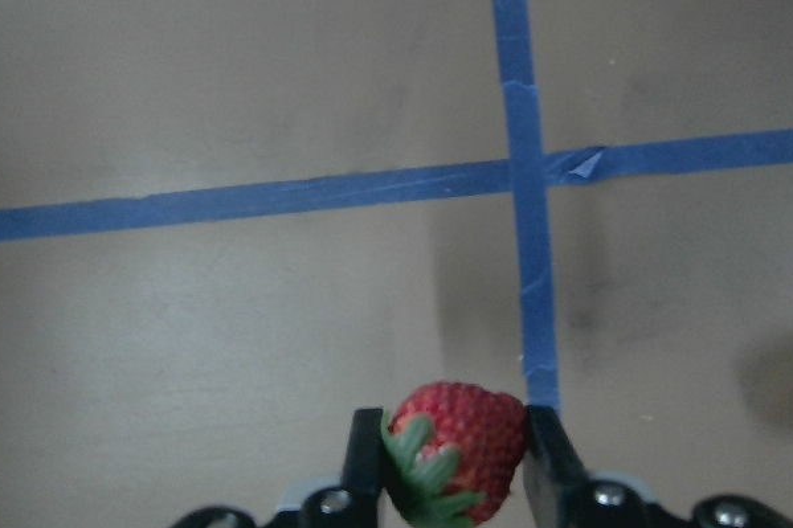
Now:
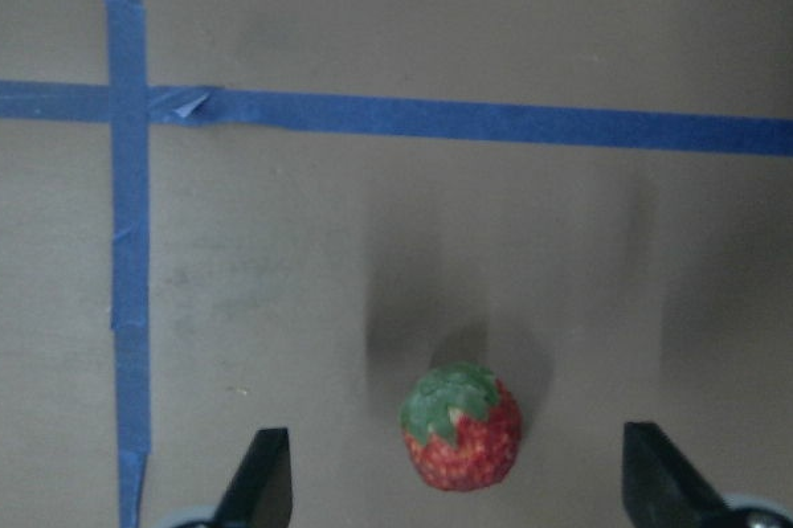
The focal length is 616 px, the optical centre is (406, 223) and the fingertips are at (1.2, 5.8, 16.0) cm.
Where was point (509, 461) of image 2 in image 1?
out of view
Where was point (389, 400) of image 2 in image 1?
[786, 408]
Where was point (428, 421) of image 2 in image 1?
out of view
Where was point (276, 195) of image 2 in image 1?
[664, 235]
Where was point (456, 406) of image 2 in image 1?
out of view
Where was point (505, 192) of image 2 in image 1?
out of view
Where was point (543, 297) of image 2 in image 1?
out of view
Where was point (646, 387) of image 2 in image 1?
out of view
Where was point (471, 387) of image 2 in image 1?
out of view
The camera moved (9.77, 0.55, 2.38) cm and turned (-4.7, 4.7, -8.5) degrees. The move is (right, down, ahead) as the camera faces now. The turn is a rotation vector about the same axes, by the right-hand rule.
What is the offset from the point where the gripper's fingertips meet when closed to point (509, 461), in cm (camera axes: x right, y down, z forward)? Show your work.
Match in image 1: out of view, so can't triangulate
Depth by eye ≈ 15.8 cm
Right of the camera = (x − centre x) × depth / focal length = (509 − 406) × 15.8 / 616 = 2.6 cm
Down from the camera = (y − centre y) × depth / focal length = (461 − 223) × 15.8 / 616 = 6.1 cm
From the fingertips = (right, down, depth) − fingertips = (2.6, 6.1, 15.8) − (1.2, 5.8, 16.0) = (1.4, 0.3, -0.2) cm
Between the fingers? yes
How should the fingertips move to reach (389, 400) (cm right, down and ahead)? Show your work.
Match in image 1: (786, 408)
Lens distortion: small
With the camera's turn undone = (786, 408) rotated by (4.7, -4.7, 8.5) degrees = (687, 394)
Shift in x = 687 − 389 = 298 px
Pixels from centre = 687 − 406 = 281 px
Depth = (focal length × move right − pixels from centre × move ahead) / shift = (616 × 9.77 − 281 × 2.38) / 298 = (6018.32 − 668.78) / 298 = 5349.54 / 298 = 18.0 cm
Right of the camera = (x − centre x) × depth / focal length = (389 − 406) × 18.0 / 616 = -0.5 cm
Down from the camera = (y − centre y) × depth / focal length = (400 − 223) × 18.0 / 616 = 5.2 cm
From the fingertips = (right, down, depth) − fingertips = (-0.5, 5.2, 18.0) − (1.2, 5.8, 16.0) = (-1.7, -0.6, 2.0) cm
Between the fingers? no
